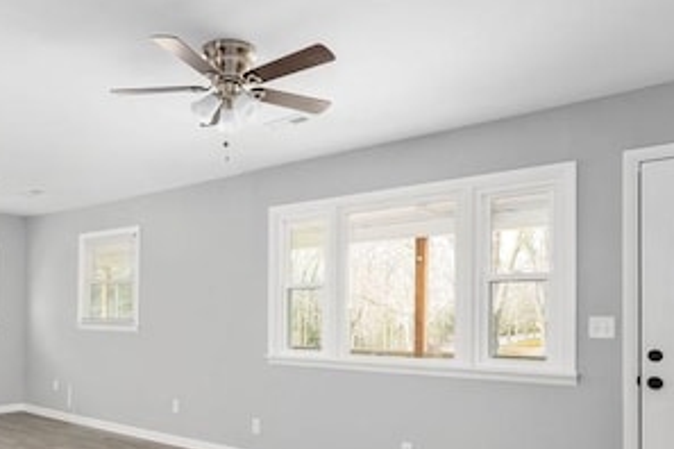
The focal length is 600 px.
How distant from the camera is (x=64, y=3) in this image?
2519 mm

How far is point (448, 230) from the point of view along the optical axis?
4.60 m

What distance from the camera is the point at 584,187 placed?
4148 millimetres

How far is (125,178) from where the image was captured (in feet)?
18.3

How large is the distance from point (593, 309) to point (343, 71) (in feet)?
6.86

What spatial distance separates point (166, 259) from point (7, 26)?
3.62 meters

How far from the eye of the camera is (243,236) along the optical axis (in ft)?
18.1

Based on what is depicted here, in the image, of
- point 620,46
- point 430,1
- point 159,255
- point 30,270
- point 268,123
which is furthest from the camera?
point 30,270

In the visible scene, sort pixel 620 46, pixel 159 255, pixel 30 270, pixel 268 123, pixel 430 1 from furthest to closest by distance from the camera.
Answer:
pixel 30 270 > pixel 159 255 > pixel 268 123 > pixel 620 46 > pixel 430 1

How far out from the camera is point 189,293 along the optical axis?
19.0ft

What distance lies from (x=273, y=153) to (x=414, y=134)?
1.09 meters

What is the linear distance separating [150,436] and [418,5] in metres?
4.79

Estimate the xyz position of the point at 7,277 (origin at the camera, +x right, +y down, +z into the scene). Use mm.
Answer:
(-4303, 662, 7095)

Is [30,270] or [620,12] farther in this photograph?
[30,270]

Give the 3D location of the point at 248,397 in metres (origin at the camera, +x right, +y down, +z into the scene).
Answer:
(-0.81, 1.58, 5.21)

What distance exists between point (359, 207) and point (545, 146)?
1358 mm

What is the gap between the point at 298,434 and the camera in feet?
16.0

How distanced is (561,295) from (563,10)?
179 centimetres

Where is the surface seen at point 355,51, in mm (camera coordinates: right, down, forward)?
(45, -842, 3244)

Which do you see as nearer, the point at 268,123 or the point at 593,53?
the point at 593,53

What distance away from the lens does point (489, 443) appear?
4.13 meters

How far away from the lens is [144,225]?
6269mm

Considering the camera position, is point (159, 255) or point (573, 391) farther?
point (159, 255)
